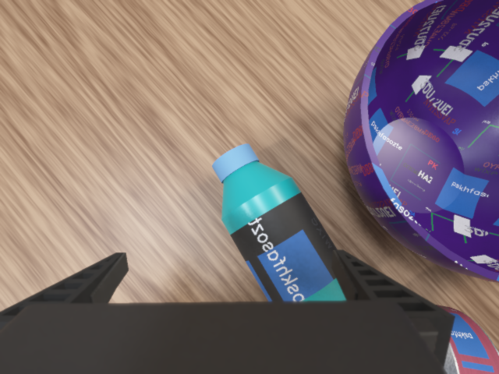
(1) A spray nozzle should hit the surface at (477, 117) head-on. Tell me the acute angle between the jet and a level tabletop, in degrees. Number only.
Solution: 43
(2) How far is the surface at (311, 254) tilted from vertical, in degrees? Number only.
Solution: 79
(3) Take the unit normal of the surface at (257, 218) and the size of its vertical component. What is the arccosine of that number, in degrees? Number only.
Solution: 23
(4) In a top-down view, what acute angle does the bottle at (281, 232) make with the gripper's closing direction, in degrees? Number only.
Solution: 60
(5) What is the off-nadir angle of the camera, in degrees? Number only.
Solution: 13
